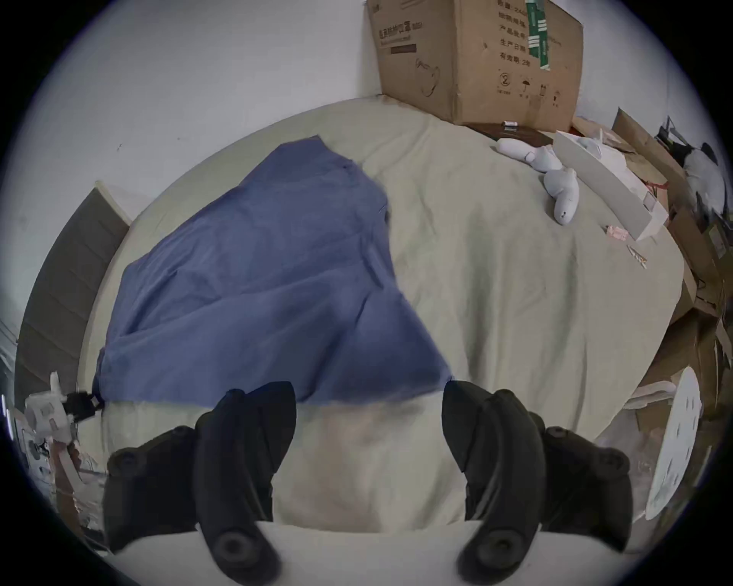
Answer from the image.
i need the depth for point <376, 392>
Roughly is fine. Approx. 15 centimeters
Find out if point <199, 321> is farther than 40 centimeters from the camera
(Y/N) N
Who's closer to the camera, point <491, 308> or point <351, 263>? Point <491, 308>
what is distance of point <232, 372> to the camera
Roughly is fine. Approx. 17 centimeters
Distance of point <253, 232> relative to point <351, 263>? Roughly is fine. Approx. 15 centimeters
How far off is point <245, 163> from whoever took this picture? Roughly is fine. Approx. 46 centimeters
